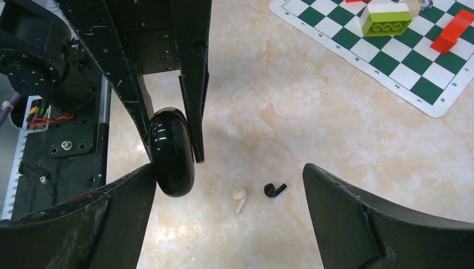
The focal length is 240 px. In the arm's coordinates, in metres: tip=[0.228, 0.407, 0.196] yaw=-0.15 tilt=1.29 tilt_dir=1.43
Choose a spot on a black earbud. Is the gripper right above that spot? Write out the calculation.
Black earbud: pixel (272, 193)
Going straight down, the gripper lands at: (233, 208)
Error right in the image ≈ 0.050 m
Error up in the image ≈ 0.018 m
Image right, in the arm's axes = (cos(yaw), sin(yaw)) = (cos(-0.15), sin(-0.15)) = (0.989, -0.149)
Image up, in the arm's axes = (-sin(yaw), cos(yaw)) = (0.149, 0.989)
Move = error right · image right + error up · image up = 0.050 · (0.989, -0.149) + 0.018 · (0.149, 0.989) = (0.052, 0.010) m
Goal = tip + move = (0.228, 0.407) + (0.052, 0.010) = (0.280, 0.417) m
Distance to move = √(0.052² + 0.010²) = 0.053 m
Lined up (within 0.02 m)? 0.053 ≥ 0.02, so no
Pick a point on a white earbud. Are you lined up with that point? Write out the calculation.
White earbud: pixel (239, 193)
Going straight down, the gripper lands at: (233, 208)
Error right in the image ≈ 0.007 m
Error up in the image ≈ 0.017 m
Image right, in the arm's axes = (cos(yaw), sin(yaw)) = (cos(-0.15), sin(-0.15)) = (0.989, -0.149)
Image up, in the arm's axes = (-sin(yaw), cos(yaw)) = (0.149, 0.989)
Move = error right · image right + error up · image up = 0.007 · (0.989, -0.149) + 0.017 · (0.149, 0.989) = (0.009, 0.016) m
Goal = tip + move = (0.228, 0.407) + (0.009, 0.016) = (0.237, 0.423) m
Distance to move = √(0.009² + 0.016²) = 0.018 m
Lined up (within 0.02 m)? 0.018 < 0.02, so yes
